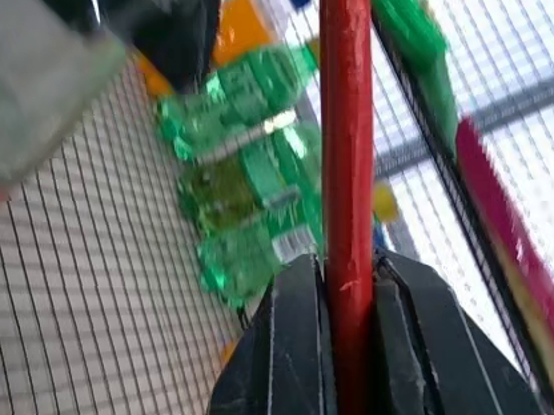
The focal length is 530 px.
Give me the depth of the surface at x=358, y=64. Report lengths in millimetres. Answer: Looks like 77 mm.
Quick one: depth of the surface at x=5, y=355 (millimetres)? Answer: Around 239 mm.
Tell me the distance from the viewpoint to the surface at x=340, y=245. Report lengths in millimetres. Answer: 74 mm, roughly.
Find the distance between the surface at x=361, y=100 and the camera. Report lengths in millimetres. Answer: The camera is 77 mm from the surface at x=361, y=100.
